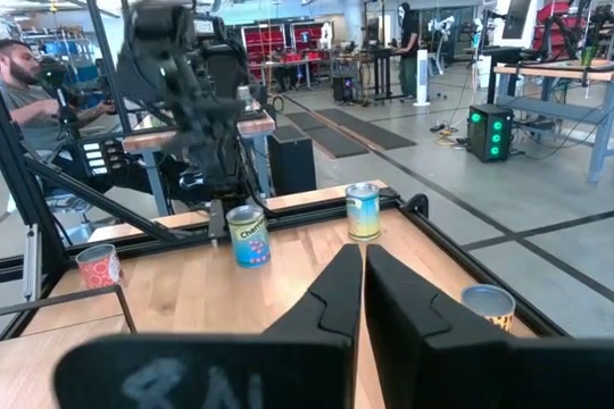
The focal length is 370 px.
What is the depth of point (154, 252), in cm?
76.7
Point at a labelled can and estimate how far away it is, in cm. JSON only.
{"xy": [247, 220], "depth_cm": 66.4}
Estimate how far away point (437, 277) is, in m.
0.61
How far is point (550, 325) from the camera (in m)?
0.48
